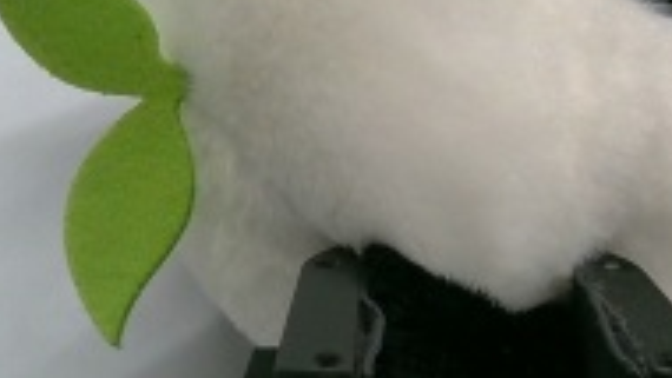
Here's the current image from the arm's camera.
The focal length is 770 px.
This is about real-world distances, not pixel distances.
<question>distance the spot at pixel x=12, y=97 and the spot at pixel x=54, y=121</question>
<answer>0.4 in</answer>
<question>how far between the black ear at x=472, y=376 and the spot at pixel x=305, y=90</question>
<answer>2.0 in</answer>
<question>checking depth order, the spot at pixel x=235, y=178 or the black ear at x=472, y=376 nearer the camera?</question>
<answer>The black ear at x=472, y=376</answer>
